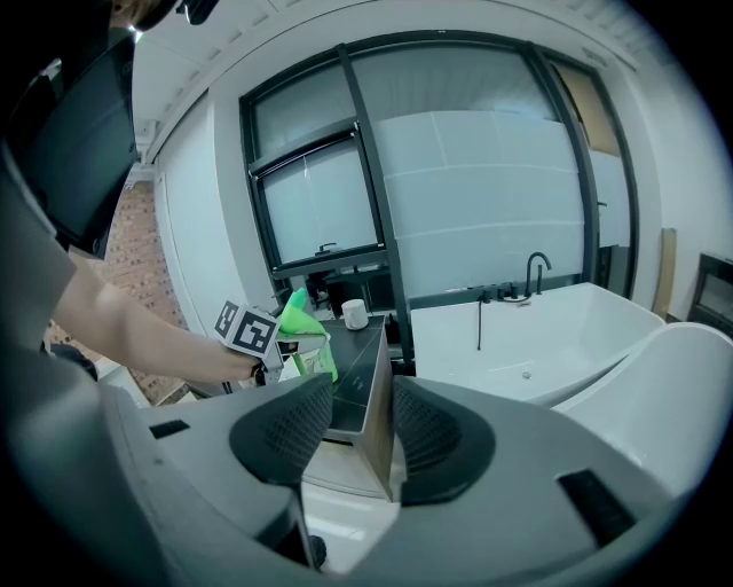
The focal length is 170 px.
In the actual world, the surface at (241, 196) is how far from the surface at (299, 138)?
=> 22.8 inches
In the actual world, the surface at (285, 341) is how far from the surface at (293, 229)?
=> 44.2 inches
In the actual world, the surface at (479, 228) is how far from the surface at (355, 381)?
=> 44.0 inches
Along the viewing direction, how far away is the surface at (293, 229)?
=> 46.5 inches
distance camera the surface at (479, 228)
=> 37.0 inches
